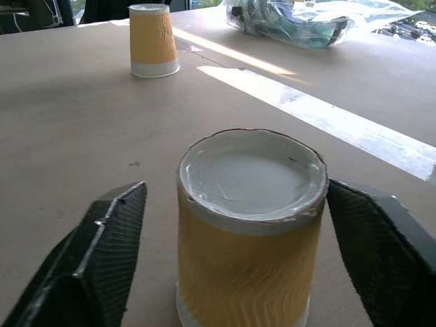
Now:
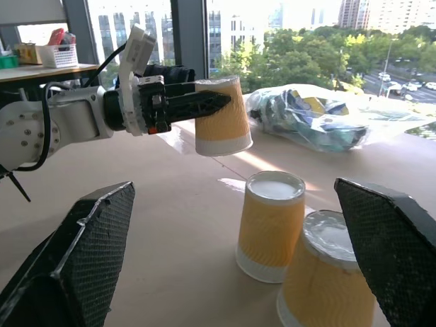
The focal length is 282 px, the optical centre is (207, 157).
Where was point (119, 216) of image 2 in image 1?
on the gripper
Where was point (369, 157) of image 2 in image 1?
[348, 52]
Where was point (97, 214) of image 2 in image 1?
on the gripper
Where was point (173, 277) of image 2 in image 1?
[155, 133]
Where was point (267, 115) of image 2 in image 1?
[249, 11]
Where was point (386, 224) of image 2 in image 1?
on the gripper
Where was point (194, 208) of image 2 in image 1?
[174, 87]
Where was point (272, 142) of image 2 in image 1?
[253, 41]
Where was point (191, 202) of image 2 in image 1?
[171, 82]
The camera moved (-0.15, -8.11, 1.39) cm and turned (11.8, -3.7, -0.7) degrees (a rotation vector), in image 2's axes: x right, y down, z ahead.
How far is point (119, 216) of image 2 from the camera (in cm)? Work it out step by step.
Same point in image 1: it moves with the camera, so can't triangulate
Estimated depth: about 8.4 cm
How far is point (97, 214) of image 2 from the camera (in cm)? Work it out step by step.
Same point in image 1: it moves with the camera, so can't triangulate
Estimated depth: about 7.2 cm
